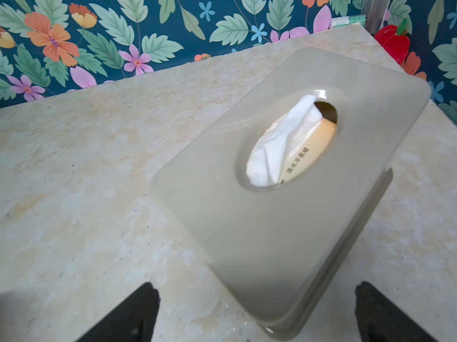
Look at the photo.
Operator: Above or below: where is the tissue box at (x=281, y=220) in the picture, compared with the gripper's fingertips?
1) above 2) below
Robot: 1)
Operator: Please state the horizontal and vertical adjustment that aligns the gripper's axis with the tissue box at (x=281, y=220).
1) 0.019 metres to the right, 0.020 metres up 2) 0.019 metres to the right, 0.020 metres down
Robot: 1)
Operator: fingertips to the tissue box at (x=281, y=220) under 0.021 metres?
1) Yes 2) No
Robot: 2)
